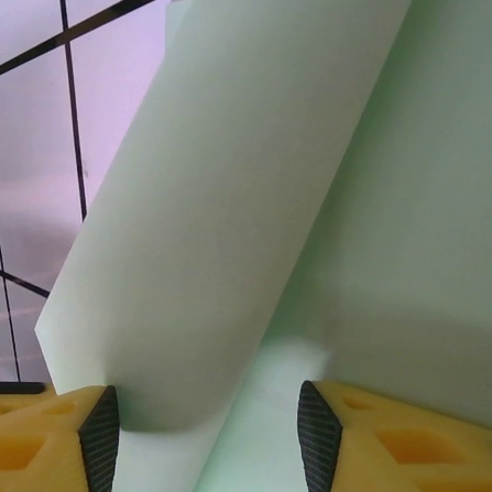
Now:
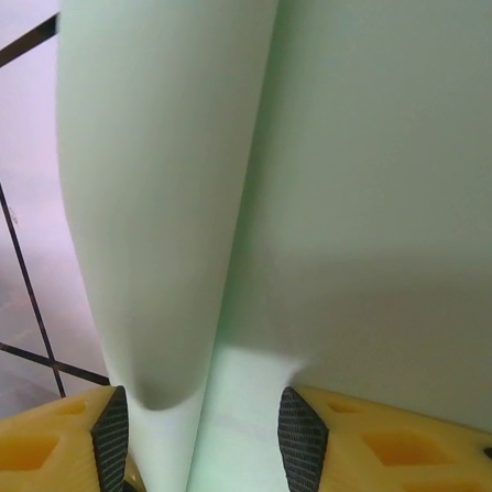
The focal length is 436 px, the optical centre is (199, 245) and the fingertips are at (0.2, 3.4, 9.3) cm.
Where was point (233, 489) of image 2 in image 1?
[260, 465]
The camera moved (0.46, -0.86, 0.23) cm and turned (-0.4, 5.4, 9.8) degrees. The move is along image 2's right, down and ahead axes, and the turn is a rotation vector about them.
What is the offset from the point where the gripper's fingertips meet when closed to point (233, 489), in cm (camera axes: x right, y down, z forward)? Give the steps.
Match in image 1: (260, 465)
Lens distortion: small
With the camera's turn undone = (260, 465) rotated by (0.4, -5.4, -9.8) degrees = (254, 449)
Disparity in y = 449 - 489 = -40 px
Pixels from centre = 449 - 245 = 204 px
Depth = (focal length × move down - pixels from centre × move ahead) / disparity = (436 × (-0.86) - 204 × 0.23) / (-40) = (-374.96 - 46.92) / (-40) = -421.88 / (-40) = 10.5 cm
Right of the camera = (x - centre x) × depth / focal length = (233 - 199) × 10.5 / 436 = 0.8 cm
Down from the camera = (y - centre y) × depth / focal length = (489 - 245) × 10.5 / 436 = 5.9 cm
From the fingertips = (right, down, depth) - fingertips = (0.8, 5.9, 10.5) - (0.2, 3.4, 9.3) = (0.6, 2.5, 1.2) cm
Would the fingertips close on that exact spot? no
